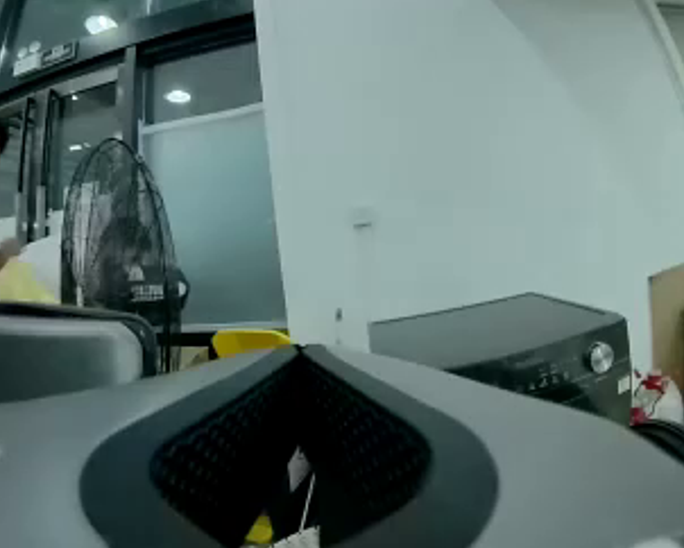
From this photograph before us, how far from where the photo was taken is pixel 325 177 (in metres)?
1.412

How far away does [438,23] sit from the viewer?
52.29 inches

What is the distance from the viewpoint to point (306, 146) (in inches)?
55.10

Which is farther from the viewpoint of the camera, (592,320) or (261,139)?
(261,139)

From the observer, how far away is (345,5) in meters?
1.326

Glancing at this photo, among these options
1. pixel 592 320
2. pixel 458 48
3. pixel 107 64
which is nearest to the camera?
pixel 592 320

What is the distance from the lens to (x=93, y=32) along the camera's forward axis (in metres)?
1.567

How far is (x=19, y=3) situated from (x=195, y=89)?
2.490m

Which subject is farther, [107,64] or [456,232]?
[107,64]

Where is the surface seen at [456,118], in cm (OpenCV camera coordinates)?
(52.4, -66.0, 137.5)

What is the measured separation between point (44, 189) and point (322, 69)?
1987 millimetres

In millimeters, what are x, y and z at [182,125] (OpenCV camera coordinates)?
(-941, -843, 1726)

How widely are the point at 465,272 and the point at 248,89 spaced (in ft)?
5.090

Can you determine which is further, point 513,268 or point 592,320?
point 513,268

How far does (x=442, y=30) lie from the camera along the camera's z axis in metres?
1.331

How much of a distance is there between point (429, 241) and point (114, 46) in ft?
7.327

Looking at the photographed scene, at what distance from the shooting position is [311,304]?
4.797ft

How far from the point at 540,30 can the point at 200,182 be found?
2.002 m

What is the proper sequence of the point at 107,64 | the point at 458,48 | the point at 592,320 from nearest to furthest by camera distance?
the point at 592,320 < the point at 458,48 < the point at 107,64

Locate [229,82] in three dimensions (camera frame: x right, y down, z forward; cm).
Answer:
(-67.2, -113.5, 175.2)

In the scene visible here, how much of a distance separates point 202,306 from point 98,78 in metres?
1.676

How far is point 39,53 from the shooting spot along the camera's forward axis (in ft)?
5.078

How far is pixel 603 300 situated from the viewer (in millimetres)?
1438
